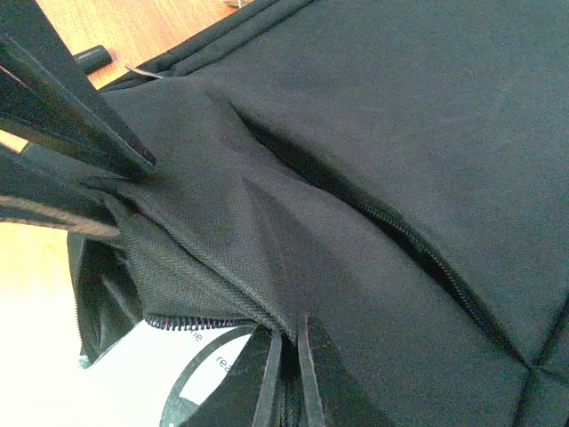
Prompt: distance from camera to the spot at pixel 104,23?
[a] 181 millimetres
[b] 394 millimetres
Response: [b]

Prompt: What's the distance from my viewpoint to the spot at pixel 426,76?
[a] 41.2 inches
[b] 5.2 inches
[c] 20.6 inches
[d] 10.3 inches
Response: [d]

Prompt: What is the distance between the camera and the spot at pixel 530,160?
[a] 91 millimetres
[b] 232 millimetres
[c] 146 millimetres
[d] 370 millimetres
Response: [b]

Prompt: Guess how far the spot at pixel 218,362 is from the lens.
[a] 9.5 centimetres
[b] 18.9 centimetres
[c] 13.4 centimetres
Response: [b]

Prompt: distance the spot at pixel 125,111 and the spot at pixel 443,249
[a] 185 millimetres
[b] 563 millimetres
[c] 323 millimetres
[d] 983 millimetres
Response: [a]

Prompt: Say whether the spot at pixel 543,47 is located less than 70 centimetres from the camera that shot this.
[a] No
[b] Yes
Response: [b]

